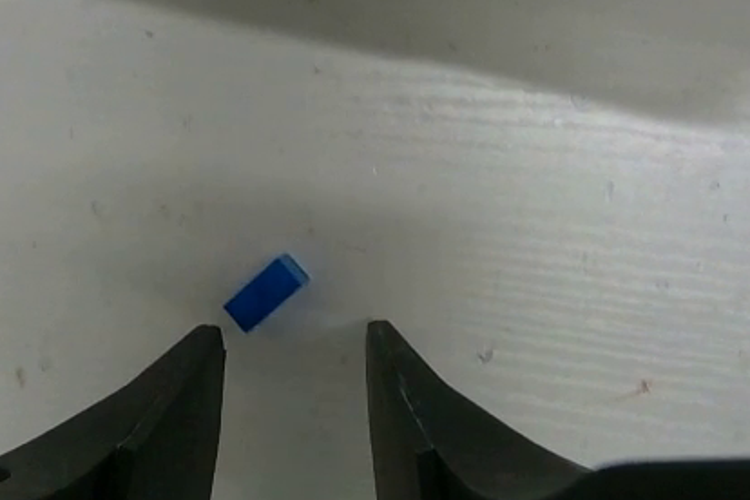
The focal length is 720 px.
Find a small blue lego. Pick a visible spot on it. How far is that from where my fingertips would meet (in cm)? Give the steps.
Where the fingertips would meet: pixel (293, 338), depth ≈ 14.9 cm
Small blue lego: pixel (281, 278), depth ≈ 15.2 cm
Ahead = object depth − fingertip depth = 15.2 − 14.9 = 0.3 cm
Right of the fingertips ≈ -0.3 cm
Down from the fingertips ≈ -1.2 cm
Total distance = √(ahead² + right² + down²) = √(0.3² + (-0.3)² + (-1.2)²) = 1.3 cm
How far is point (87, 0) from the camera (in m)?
0.155
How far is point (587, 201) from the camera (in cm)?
14.5
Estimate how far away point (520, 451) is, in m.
0.080
